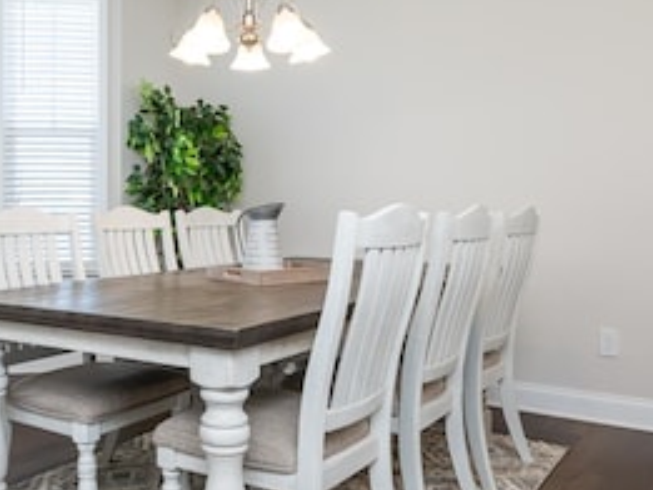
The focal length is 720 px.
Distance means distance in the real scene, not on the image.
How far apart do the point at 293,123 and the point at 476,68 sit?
118 centimetres

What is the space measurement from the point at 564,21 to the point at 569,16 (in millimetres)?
31

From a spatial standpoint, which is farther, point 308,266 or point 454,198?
point 454,198

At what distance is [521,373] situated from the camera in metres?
3.97

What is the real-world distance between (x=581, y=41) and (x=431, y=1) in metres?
0.83

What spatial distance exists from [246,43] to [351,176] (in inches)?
75.2

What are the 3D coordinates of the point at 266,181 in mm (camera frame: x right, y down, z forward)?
(-414, -423, 4701)

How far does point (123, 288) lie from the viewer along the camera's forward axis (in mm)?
2397

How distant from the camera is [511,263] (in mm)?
2850

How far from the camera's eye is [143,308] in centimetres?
193

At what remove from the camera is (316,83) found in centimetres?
448

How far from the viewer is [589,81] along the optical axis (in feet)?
12.3

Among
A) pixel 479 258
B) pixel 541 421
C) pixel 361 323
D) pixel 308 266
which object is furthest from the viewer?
pixel 541 421

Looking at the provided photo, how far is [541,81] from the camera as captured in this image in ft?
12.6

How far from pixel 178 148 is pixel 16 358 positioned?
238cm

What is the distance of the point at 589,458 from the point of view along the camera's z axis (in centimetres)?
324

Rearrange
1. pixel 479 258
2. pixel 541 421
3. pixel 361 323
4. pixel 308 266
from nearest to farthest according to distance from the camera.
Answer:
pixel 361 323 → pixel 479 258 → pixel 308 266 → pixel 541 421

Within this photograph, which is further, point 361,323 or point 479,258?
point 479,258

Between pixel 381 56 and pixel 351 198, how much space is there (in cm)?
85

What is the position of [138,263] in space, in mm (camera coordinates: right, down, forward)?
(-861, 82, 3198)

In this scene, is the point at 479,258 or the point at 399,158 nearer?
the point at 479,258

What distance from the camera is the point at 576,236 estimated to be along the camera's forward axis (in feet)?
12.5

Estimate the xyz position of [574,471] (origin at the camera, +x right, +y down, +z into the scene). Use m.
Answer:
(0.95, 0.89, 3.09)
